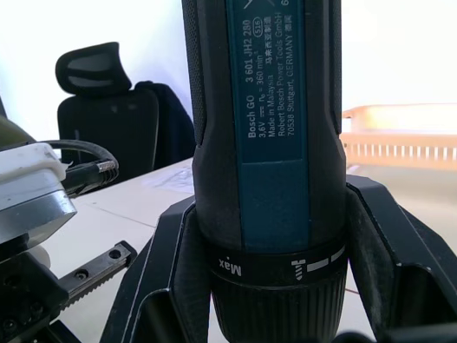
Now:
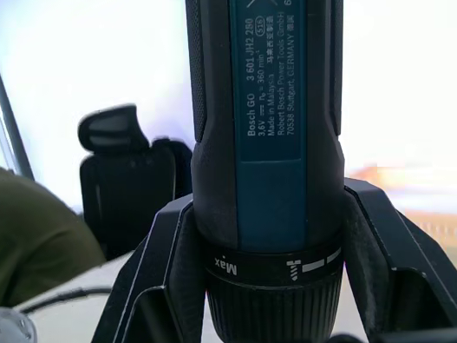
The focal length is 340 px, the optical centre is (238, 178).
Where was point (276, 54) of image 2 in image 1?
moved
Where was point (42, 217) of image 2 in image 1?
hidden
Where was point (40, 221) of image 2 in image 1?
hidden
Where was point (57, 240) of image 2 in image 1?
hidden
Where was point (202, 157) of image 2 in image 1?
on the gripper
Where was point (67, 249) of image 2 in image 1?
hidden
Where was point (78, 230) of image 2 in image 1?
hidden
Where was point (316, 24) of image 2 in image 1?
on the gripper
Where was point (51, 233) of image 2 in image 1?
hidden
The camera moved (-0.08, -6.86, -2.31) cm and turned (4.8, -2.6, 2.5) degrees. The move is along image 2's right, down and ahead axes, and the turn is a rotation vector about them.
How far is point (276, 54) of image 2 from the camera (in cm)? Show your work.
Match in image 1: it moved, so can't triangulate
Estimated depth ≈ 6.4 cm
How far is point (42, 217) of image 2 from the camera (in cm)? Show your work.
Match in image 1: hidden, so can't triangulate
Estimated depth ≈ 86.8 cm
